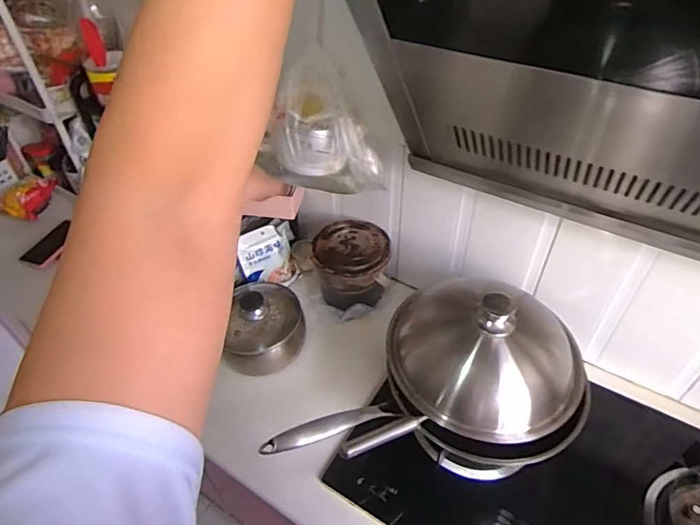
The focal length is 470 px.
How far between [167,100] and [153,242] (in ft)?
0.211

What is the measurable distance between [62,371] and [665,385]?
3.140 feet

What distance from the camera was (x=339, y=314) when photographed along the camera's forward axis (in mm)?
1003

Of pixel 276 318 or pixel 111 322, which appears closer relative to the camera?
pixel 111 322

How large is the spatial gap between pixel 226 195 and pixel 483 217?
2.316 ft

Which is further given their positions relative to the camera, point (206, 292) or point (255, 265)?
point (255, 265)

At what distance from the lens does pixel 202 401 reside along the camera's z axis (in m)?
0.230

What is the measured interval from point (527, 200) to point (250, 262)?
55.4 cm

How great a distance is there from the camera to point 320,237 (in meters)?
0.982

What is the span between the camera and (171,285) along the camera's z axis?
0.712ft

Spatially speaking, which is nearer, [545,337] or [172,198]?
[172,198]

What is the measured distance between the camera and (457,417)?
77.1 cm

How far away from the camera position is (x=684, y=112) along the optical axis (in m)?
0.748

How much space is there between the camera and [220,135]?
0.235 metres

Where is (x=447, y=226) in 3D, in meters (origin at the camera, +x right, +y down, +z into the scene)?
(0.192, -0.070, 0.929)

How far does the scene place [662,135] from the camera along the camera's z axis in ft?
2.539

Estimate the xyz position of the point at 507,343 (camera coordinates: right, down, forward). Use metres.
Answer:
(0.238, 0.122, 0.714)

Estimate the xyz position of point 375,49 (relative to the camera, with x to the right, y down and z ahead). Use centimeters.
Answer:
(2.9, -23.9, 53.3)

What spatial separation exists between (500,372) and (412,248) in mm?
365

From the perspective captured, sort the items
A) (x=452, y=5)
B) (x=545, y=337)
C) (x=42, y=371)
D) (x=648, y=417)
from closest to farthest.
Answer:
(x=42, y=371), (x=545, y=337), (x=648, y=417), (x=452, y=5)

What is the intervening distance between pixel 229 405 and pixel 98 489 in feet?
2.337

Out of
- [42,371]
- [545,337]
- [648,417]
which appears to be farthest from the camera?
[648,417]

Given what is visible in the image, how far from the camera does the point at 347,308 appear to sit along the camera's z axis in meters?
0.994
